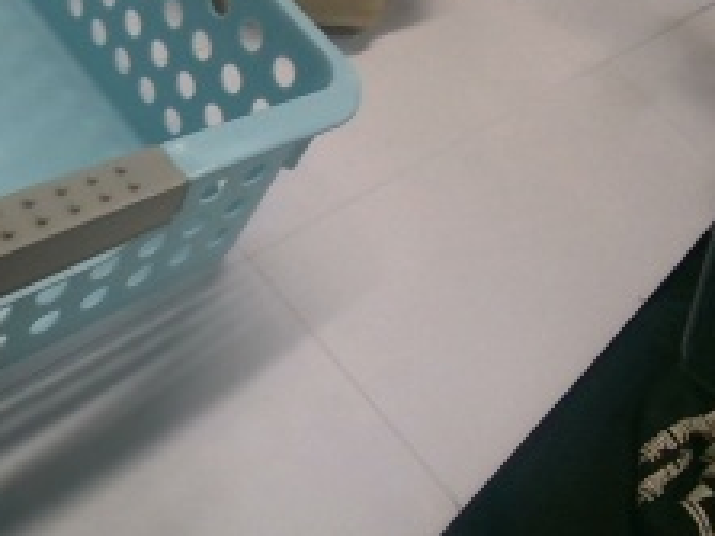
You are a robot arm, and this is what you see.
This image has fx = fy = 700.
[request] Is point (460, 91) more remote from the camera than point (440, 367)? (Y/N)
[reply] Y.
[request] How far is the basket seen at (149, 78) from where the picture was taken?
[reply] 8.9 inches.
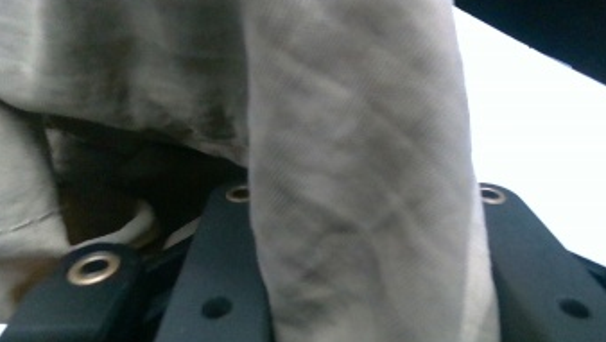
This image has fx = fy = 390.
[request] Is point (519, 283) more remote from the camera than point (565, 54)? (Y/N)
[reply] N.
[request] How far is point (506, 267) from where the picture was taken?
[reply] 2.5 inches.
